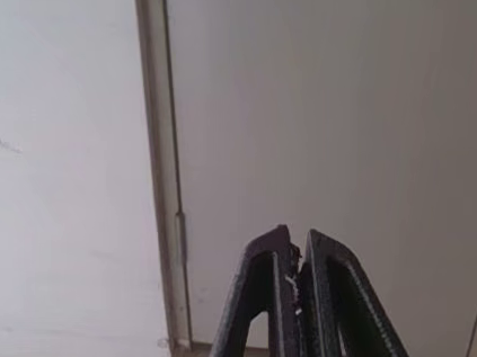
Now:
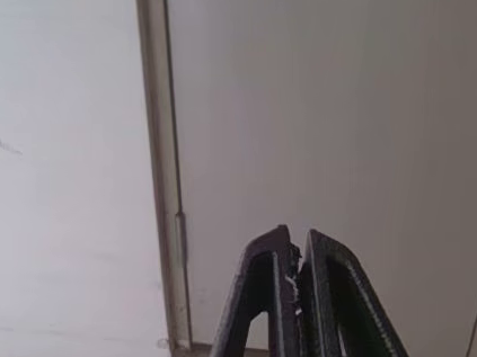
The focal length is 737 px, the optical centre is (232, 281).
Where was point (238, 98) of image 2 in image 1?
[237, 97]
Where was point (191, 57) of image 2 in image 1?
[190, 56]
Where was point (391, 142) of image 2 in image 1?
[391, 141]
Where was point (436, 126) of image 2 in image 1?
[436, 125]
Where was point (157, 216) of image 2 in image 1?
[156, 216]
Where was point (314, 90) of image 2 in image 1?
[313, 89]
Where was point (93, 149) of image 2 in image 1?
[92, 148]
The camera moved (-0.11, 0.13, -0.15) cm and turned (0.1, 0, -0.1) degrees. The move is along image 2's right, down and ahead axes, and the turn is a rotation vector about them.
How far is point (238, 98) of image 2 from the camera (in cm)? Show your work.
In image 1: (237, 97)
Lens distortion: small
Corrected for the turn = (237, 97) rotated by (-0.1, 0, 0.1) degrees = (237, 98)
Shift in x = 237 − 238 = -1 px, too small to triangulate
Depth ≈ 105.0 cm
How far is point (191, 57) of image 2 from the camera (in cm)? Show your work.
In image 1: (190, 56)
Lens distortion: small
Corrected for the turn = (190, 56) rotated by (-0.1, 0, 0.1) degrees = (190, 57)
Shift in x = 190 − 191 = -1 px, too small to triangulate
Depth ≈ 102.0 cm
